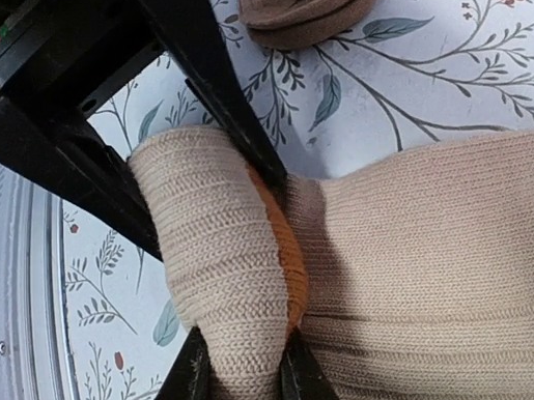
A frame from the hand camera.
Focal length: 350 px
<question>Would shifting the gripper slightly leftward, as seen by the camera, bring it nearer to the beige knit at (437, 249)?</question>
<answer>no</answer>
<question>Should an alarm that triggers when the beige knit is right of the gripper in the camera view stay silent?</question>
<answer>no</answer>
